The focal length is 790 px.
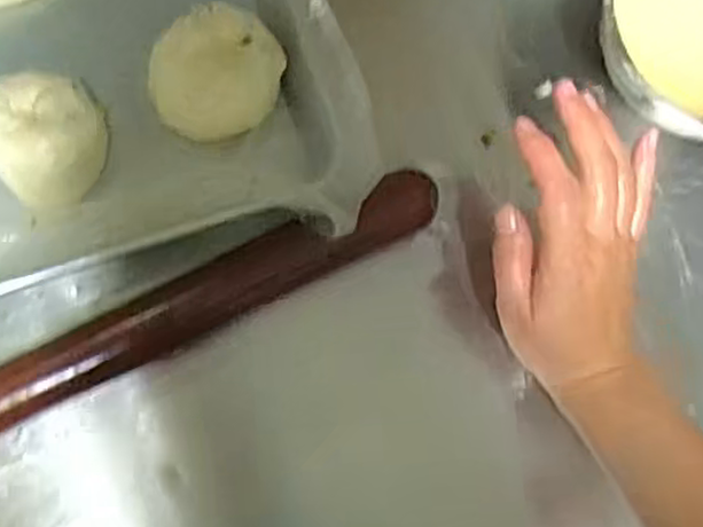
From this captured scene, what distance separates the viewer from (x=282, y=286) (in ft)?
1.680

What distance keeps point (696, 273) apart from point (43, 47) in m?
0.443

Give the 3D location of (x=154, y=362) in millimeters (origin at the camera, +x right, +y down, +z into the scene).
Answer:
(-127, 63, 490)

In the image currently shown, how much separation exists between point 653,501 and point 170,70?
35.6cm

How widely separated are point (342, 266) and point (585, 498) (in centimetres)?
20.6

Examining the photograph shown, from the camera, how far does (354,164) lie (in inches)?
18.55

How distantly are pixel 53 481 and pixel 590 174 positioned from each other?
35.2 centimetres

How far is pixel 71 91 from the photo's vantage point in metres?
0.455

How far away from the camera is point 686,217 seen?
562 millimetres

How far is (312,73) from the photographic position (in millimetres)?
485

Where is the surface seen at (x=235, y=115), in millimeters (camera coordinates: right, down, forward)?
(-73, -89, 486)

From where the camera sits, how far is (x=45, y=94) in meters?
0.452

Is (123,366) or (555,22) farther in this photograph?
(555,22)

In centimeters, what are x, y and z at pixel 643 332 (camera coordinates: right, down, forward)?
(17.9, 4.7, 54.2)

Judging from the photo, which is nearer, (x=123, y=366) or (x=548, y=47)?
(x=123, y=366)

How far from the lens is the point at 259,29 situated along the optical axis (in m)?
0.477

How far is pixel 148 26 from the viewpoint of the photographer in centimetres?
51.2

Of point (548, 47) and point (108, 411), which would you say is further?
point (548, 47)

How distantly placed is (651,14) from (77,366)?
43.5 cm

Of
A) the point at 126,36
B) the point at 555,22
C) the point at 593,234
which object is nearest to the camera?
the point at 593,234

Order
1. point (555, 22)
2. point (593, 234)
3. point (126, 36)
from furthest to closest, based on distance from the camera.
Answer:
point (555, 22) → point (126, 36) → point (593, 234)

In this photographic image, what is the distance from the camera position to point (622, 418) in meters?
0.444

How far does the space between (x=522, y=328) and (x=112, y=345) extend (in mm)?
241
